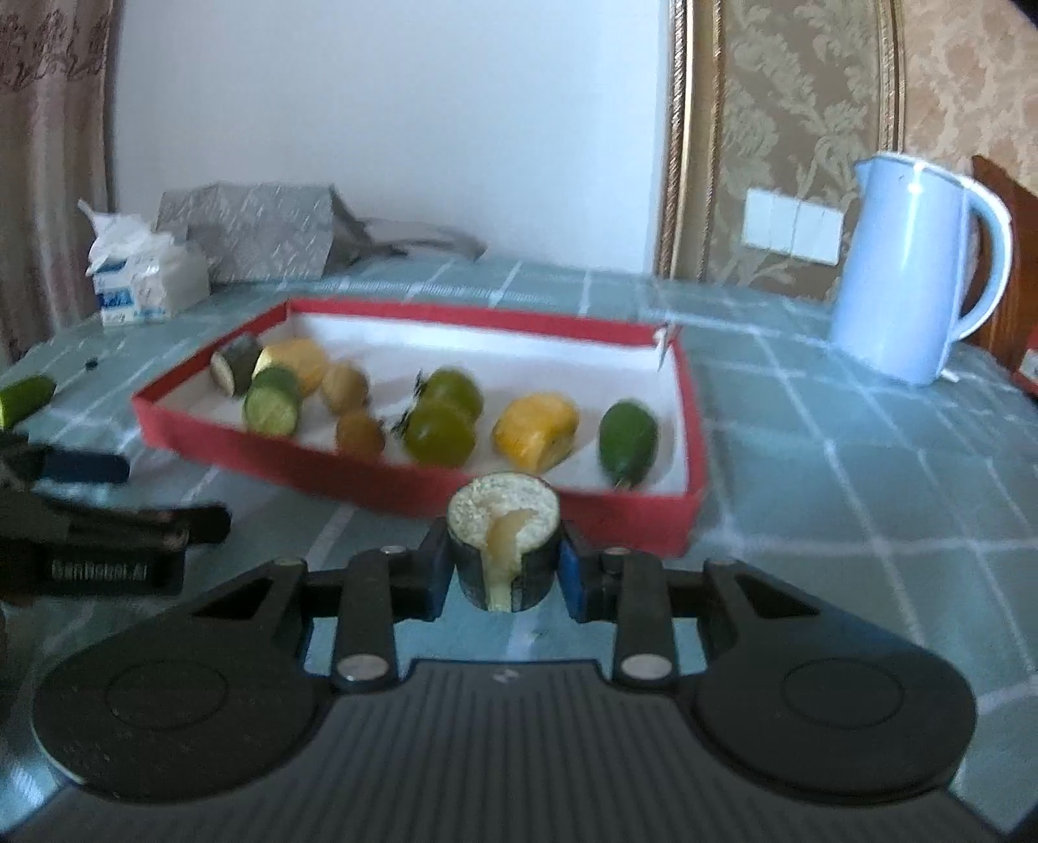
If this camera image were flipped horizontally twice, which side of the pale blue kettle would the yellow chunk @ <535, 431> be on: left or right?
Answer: left
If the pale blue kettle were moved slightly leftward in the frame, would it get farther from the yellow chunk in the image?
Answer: no
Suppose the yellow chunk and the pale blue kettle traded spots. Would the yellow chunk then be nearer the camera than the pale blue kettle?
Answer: no
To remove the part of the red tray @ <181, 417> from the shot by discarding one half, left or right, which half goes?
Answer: left
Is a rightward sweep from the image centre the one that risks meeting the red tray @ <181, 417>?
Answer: no
